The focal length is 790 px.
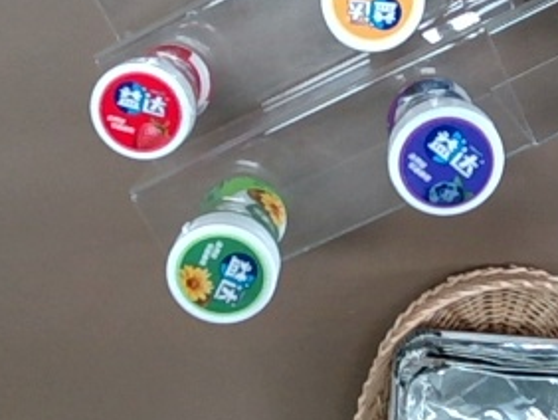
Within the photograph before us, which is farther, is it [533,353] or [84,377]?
[84,377]

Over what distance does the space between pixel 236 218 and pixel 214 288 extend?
1.45 inches

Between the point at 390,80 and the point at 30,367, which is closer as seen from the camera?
the point at 390,80

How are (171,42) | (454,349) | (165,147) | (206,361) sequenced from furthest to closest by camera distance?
(206,361), (454,349), (171,42), (165,147)

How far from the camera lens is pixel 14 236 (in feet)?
2.111

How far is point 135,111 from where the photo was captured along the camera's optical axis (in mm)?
426

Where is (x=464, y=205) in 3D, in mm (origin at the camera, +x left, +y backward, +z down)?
(-92, -386, -2)

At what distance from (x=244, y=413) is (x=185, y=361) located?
0.067 meters

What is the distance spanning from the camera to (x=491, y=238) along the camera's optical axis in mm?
605

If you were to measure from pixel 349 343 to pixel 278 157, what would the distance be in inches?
6.91

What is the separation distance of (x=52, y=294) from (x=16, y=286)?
0.028 m

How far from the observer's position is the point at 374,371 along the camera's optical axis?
61.7cm

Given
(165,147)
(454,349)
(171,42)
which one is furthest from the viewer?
(454,349)

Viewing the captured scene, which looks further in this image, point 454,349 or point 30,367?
point 30,367

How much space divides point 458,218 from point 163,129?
0.876 feet

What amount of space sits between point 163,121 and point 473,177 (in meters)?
0.167

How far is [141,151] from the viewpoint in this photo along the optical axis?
43.4 centimetres

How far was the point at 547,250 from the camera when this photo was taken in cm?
60.3

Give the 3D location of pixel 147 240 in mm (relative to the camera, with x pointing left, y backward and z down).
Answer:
(101, -629, 23)

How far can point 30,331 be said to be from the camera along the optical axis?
26.40 inches

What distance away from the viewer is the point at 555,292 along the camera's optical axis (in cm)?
58.8

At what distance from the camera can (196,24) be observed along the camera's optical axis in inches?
22.36

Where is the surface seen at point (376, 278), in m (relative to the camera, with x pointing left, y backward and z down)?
(-0.078, -0.624, 0.054)
